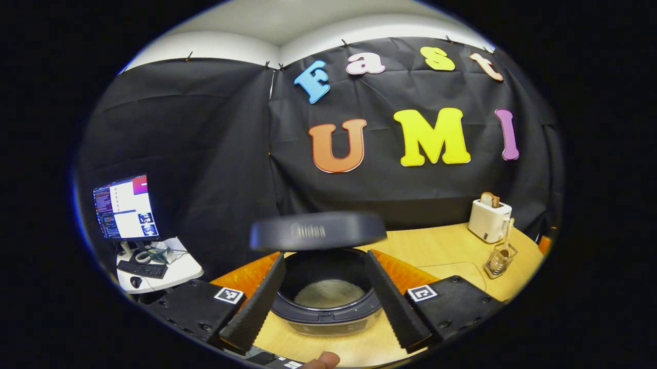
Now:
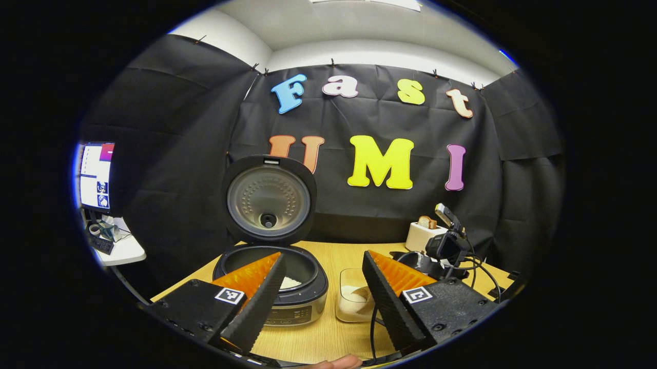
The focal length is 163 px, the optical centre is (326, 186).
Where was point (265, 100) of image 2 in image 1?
[291, 93]
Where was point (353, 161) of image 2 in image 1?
[402, 139]
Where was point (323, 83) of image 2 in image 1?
[345, 64]
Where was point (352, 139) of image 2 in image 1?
[396, 116]
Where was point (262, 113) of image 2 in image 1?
[293, 107]
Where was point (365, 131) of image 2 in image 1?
[407, 105]
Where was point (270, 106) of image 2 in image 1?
[299, 98]
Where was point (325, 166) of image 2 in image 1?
[374, 149]
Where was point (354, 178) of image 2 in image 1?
[408, 157]
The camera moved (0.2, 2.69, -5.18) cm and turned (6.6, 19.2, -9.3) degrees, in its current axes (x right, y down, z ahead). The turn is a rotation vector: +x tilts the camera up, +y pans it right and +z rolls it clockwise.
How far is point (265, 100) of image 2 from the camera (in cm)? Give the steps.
In image 1: (291, 93)
Lens distortion: too large to triangulate
Depth by eye ~ 94.1 cm
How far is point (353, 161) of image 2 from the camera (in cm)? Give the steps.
In image 1: (402, 139)
Lens distortion: too large to triangulate
Depth by eye ~ 83.4 cm
